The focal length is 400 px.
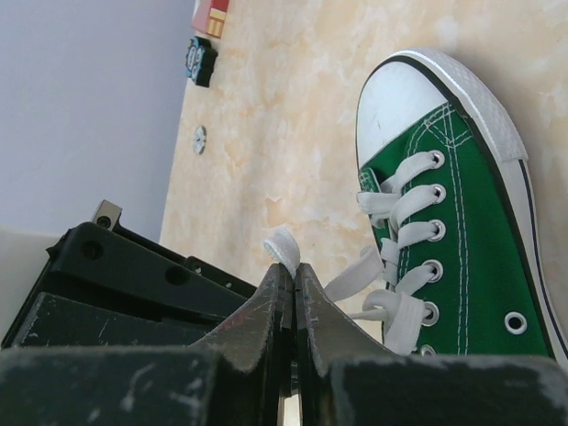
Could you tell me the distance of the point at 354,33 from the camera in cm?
29.7

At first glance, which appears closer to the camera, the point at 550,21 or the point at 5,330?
the point at 5,330

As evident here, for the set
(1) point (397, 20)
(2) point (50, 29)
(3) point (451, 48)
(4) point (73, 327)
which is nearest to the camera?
(4) point (73, 327)

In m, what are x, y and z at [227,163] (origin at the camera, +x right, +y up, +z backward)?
(-0.067, 0.058, -0.477)

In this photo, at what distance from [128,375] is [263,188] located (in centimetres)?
37.1

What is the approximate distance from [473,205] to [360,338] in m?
0.110

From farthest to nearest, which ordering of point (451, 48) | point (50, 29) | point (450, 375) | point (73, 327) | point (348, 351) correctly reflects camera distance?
point (50, 29) > point (451, 48) > point (73, 327) > point (348, 351) > point (450, 375)

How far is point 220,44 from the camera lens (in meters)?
0.511

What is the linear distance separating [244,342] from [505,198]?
136mm

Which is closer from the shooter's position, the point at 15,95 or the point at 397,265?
the point at 397,265

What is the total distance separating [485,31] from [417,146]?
83 millimetres

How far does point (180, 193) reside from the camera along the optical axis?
2.006ft

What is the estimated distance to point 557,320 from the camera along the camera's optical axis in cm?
16.8

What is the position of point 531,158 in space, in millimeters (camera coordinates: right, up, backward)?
(120, 26, -185)

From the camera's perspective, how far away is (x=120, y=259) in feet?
0.508

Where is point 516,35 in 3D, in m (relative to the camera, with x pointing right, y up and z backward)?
(0.118, 0.090, -0.194)

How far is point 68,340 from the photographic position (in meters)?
0.140

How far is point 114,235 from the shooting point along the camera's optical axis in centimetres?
15.8

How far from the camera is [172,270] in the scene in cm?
15.9

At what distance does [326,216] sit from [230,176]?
0.599ft

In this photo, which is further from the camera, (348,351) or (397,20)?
(397,20)

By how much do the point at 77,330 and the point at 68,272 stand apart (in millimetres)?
21

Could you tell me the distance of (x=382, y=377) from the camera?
32 millimetres
